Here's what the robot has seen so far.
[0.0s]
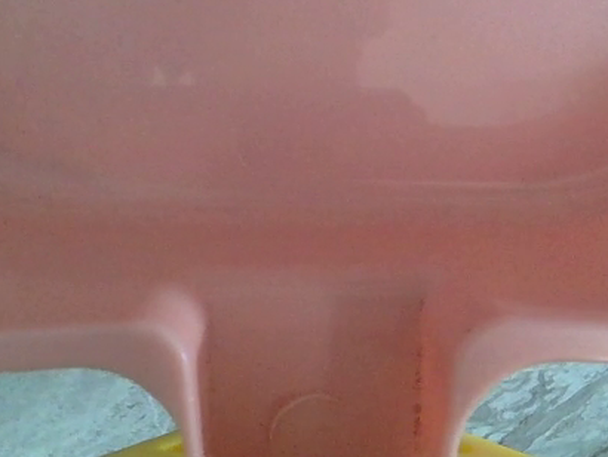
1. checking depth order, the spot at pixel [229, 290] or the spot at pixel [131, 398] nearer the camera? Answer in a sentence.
Depth-wise, of the spot at pixel [229, 290] and the spot at pixel [131, 398], the nearer is the spot at pixel [229, 290].
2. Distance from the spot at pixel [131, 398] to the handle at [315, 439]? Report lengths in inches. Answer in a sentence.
Going straight from the handle at [315, 439] to the spot at pixel [131, 398] covers 4.4in.
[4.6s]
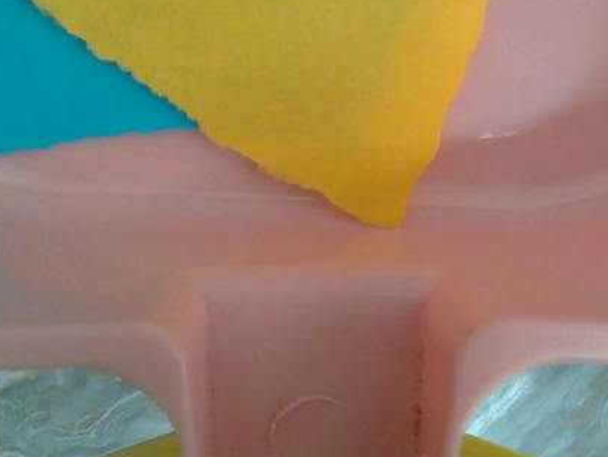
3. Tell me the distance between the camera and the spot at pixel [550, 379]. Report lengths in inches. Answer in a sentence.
In camera coordinates, the spot at pixel [550, 379] has a depth of 14.6in.
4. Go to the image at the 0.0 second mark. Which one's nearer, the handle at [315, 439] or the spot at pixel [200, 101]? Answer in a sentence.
Of the handle at [315, 439] and the spot at pixel [200, 101], the lower depth value goes to the handle at [315, 439].
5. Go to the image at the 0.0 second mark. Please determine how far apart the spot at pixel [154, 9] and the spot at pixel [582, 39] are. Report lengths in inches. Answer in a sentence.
The spot at pixel [582, 39] lies at a distance from the spot at pixel [154, 9] of about 2.2in.
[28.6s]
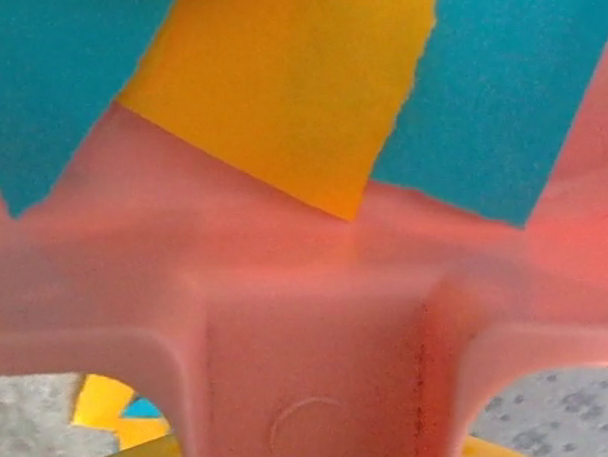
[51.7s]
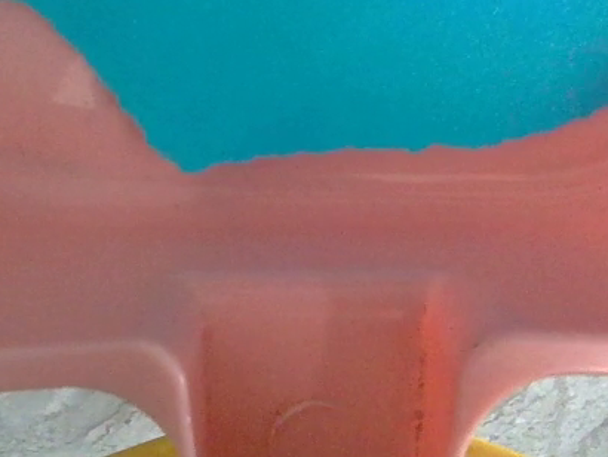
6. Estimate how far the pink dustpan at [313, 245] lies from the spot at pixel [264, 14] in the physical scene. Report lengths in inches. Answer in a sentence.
The straight-line distance between the spot at pixel [264, 14] and the pink dustpan at [313, 245] is 1.1in.
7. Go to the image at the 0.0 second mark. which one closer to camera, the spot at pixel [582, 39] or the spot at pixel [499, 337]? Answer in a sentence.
Of the spot at pixel [582, 39] and the spot at pixel [499, 337], the shallower in depth is the spot at pixel [499, 337].
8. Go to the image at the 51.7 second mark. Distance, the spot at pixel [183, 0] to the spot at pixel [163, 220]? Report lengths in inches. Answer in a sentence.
The Euclidean distance from the spot at pixel [183, 0] to the spot at pixel [163, 220] measures 1.0in.
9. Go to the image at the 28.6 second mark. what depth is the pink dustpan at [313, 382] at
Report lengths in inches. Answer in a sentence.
The camera sees the pink dustpan at [313, 382] at a depth of 2.3in.
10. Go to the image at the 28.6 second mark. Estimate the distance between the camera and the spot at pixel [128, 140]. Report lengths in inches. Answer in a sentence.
The depth at the spot at pixel [128, 140] is 3.1in.
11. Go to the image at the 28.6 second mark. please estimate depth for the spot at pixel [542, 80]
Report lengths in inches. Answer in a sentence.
From where the picture was taken, the spot at pixel [542, 80] is about 3.0in away.
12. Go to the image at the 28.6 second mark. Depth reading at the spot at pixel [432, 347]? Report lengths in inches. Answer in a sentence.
The photo places the spot at pixel [432, 347] at a depth of 2.2in.
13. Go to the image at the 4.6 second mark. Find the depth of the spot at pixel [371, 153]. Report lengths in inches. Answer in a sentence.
The camera sees the spot at pixel [371, 153] at a depth of 3.1in.
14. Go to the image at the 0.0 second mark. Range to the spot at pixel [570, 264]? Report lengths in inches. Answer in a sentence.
The spot at pixel [570, 264] appears at a camera distance of 2.4in.
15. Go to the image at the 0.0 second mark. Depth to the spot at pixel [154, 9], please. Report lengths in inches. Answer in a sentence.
The range from the camera to the spot at pixel [154, 9] is 3.0in.
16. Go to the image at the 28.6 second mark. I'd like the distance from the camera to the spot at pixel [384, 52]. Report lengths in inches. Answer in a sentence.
The spot at pixel [384, 52] lies at roughly 2.9in from the camera.
